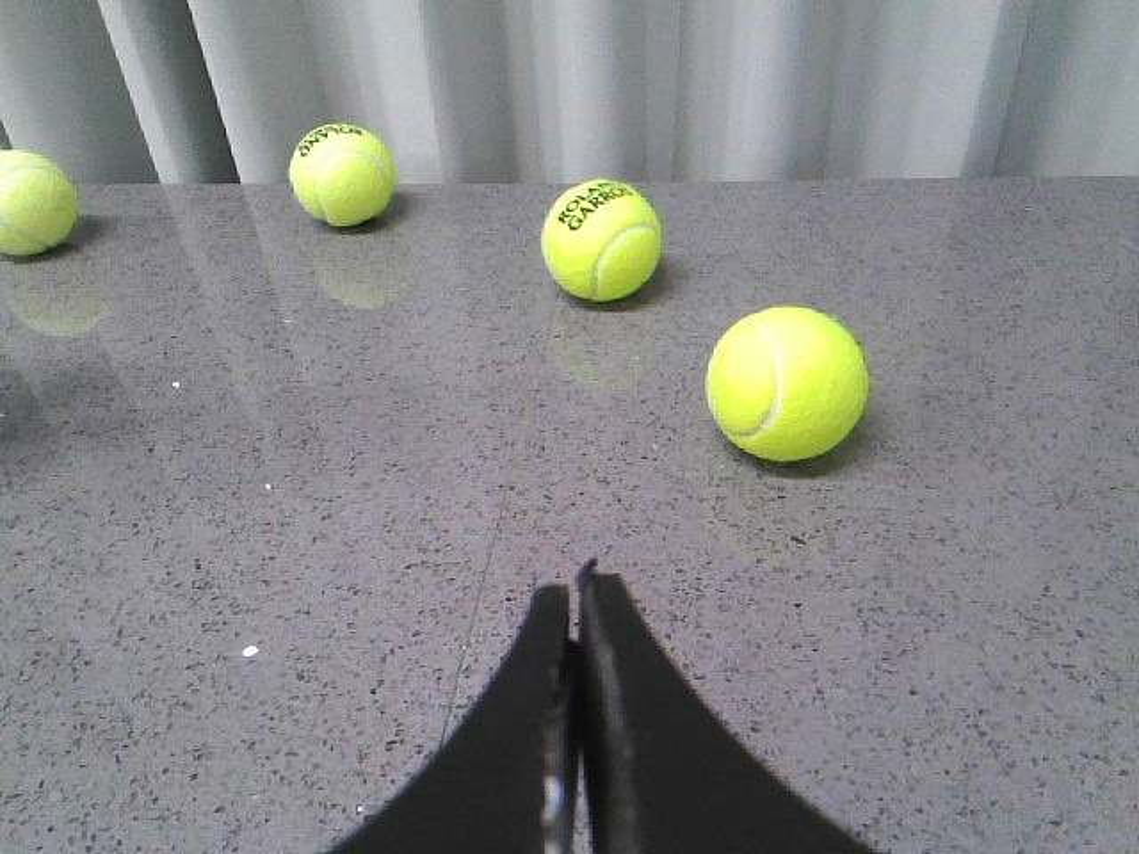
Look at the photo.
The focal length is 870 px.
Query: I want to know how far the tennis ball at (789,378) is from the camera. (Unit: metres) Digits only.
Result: 0.35
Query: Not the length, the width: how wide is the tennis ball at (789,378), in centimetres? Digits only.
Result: 7
